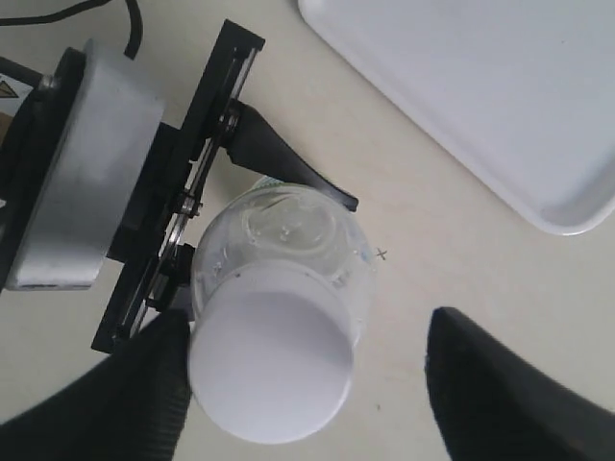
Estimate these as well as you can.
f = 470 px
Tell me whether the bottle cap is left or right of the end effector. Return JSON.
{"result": "left"}
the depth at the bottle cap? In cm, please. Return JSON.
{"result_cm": 11.1}
